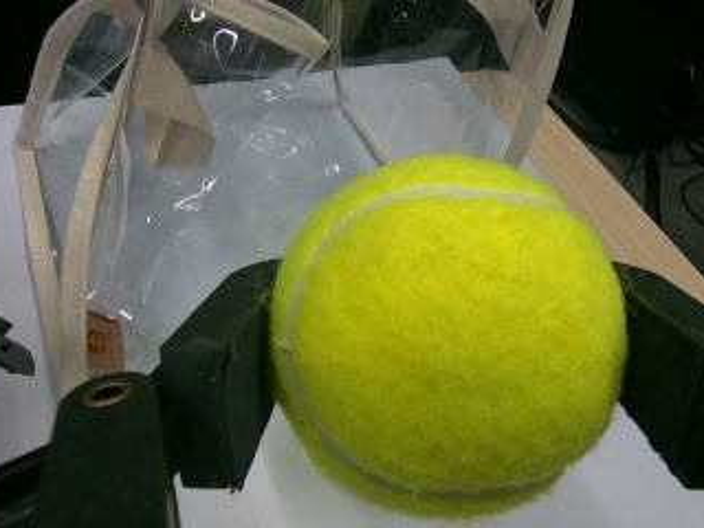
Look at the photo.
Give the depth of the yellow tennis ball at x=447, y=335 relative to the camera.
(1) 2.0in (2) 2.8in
2
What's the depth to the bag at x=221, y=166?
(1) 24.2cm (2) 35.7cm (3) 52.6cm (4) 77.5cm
2
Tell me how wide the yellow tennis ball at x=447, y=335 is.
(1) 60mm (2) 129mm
1
